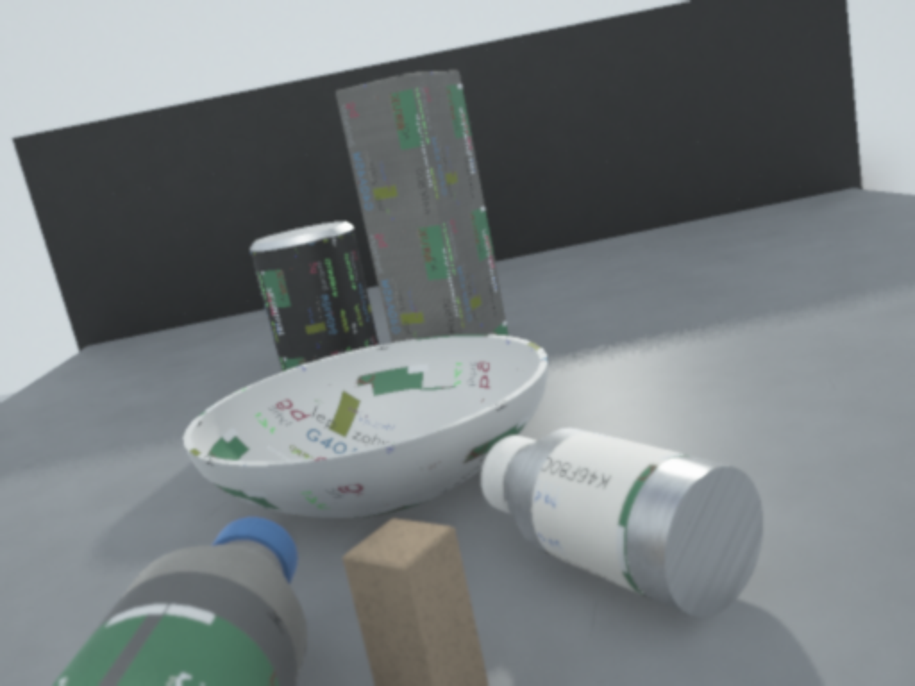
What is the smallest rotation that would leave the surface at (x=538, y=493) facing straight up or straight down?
Approx. 63°.
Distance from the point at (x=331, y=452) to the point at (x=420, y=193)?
Approx. 0.152 m.
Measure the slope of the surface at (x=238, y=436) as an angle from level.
Approx. 54°.
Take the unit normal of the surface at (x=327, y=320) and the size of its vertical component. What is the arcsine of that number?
Approx. 0°.
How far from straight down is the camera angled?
Approx. 76°.
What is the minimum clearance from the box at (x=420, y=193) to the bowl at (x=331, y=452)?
Approx. 0.012 m.
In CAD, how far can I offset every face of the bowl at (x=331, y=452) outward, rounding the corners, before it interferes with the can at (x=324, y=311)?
Approx. 0.099 m.
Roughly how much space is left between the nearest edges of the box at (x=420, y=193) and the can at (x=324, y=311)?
Approx. 0.062 m.
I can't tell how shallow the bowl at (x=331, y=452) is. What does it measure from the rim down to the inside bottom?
Approx. 0.044 m.
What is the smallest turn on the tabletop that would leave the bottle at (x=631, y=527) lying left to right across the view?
Approx. 54°.
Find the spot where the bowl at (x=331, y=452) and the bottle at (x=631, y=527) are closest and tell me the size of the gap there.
Approx. 0.012 m.
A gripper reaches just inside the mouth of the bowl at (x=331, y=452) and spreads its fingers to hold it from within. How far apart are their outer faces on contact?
Approx. 0.168 m.
